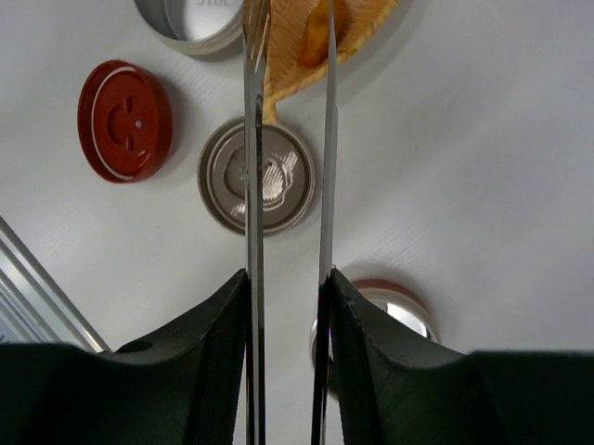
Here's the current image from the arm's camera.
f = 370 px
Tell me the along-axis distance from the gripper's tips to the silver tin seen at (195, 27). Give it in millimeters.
285 millimeters more.
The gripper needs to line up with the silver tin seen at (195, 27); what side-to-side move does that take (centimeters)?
Best guess: 9.2 centimeters left.
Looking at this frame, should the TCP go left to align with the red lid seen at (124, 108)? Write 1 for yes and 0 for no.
1
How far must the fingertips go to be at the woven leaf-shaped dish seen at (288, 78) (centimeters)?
The woven leaf-shaped dish seen at (288, 78) is 21.5 centimeters away.
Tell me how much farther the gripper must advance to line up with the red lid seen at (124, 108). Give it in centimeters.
Approx. 23.7 centimeters.
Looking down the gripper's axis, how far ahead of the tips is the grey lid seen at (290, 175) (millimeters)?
Estimated 178 millimeters.
